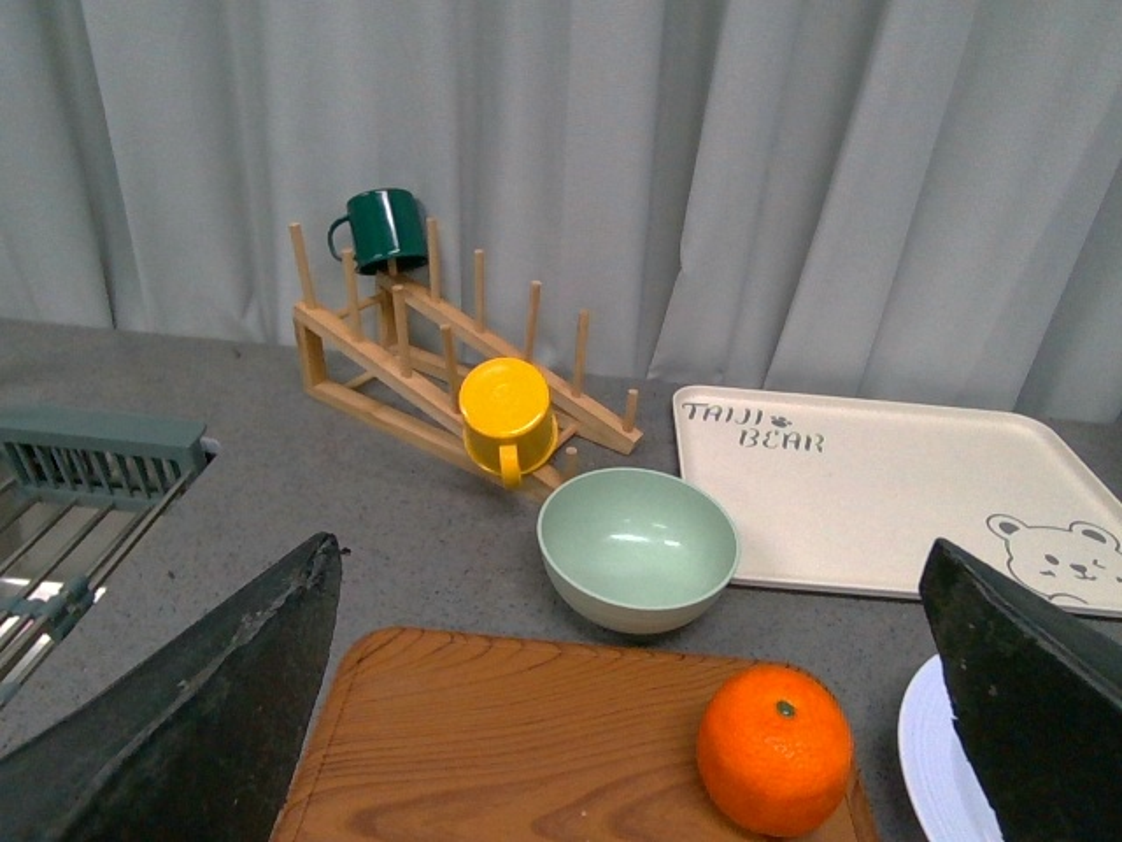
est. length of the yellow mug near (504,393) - 95 mm.
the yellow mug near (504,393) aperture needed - 65 mm.
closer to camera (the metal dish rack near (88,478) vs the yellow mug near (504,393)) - The yellow mug.
